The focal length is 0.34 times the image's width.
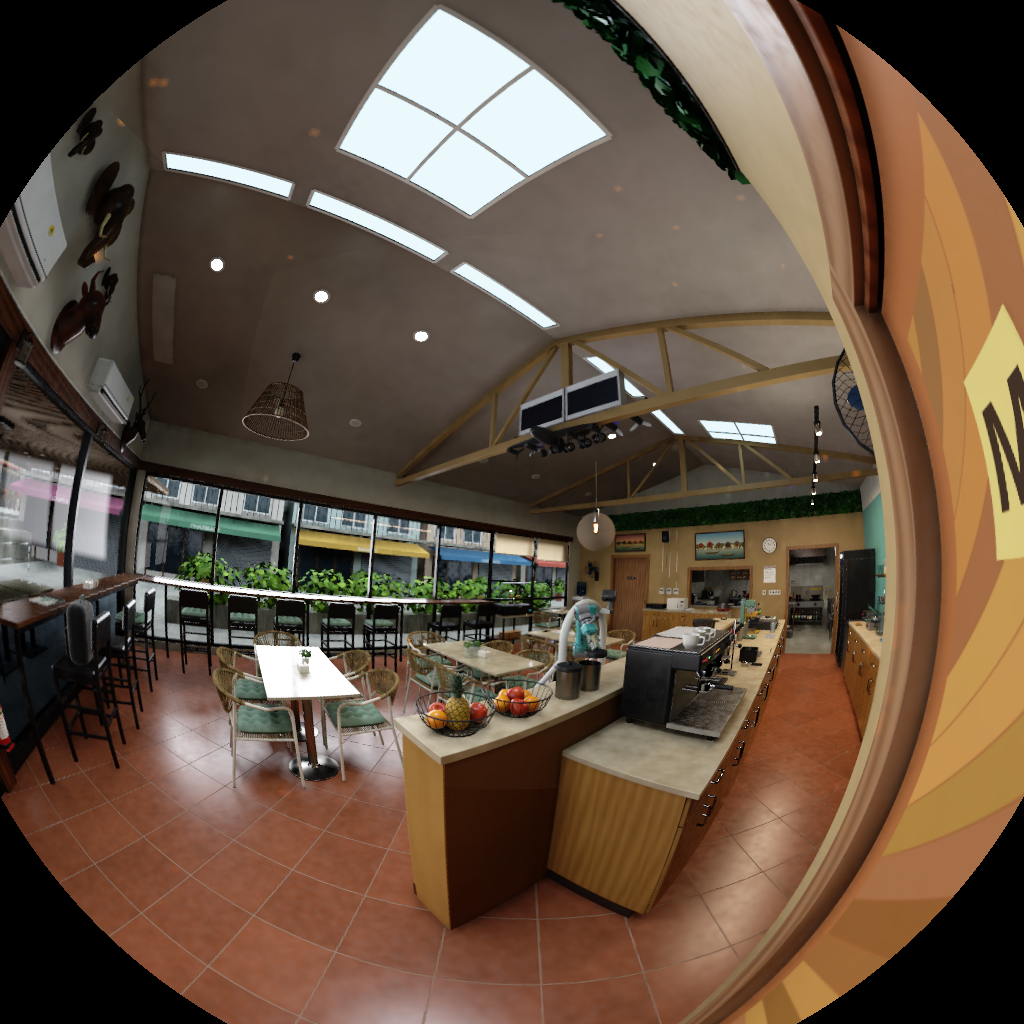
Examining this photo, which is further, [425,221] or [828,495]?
[828,495]

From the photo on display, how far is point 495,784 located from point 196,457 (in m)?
5.407

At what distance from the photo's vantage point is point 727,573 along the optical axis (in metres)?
9.946

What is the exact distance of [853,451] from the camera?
10.857 ft

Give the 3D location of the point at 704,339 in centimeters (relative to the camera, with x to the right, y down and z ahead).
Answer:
(152.3, -136.5, 227.6)

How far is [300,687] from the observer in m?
1.836

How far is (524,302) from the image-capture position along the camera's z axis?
2.893 metres

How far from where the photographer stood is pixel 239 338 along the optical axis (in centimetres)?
255.4

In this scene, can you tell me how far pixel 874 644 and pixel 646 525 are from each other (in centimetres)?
610.3

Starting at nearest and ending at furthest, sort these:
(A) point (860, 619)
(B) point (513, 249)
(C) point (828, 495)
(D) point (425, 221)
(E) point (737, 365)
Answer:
(D) point (425, 221), (B) point (513, 249), (E) point (737, 365), (A) point (860, 619), (C) point (828, 495)

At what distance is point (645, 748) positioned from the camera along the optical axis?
1.212 meters

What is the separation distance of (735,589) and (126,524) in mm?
14421

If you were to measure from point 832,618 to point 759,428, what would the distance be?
5.297m

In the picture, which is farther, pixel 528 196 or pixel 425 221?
pixel 425 221

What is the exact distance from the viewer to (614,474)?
711.4 cm

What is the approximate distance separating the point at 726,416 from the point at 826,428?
146.1cm

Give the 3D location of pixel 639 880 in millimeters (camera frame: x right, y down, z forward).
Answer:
(525, 1518, 809)

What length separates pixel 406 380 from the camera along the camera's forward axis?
380.5cm

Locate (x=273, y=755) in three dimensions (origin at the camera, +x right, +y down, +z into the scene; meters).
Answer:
(-1.854, 1.893, 1.834)

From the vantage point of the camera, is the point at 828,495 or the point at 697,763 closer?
the point at 697,763

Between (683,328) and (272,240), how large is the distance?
349.9cm

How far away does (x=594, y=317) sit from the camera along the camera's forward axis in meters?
2.856

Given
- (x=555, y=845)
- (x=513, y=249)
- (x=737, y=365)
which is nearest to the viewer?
(x=555, y=845)
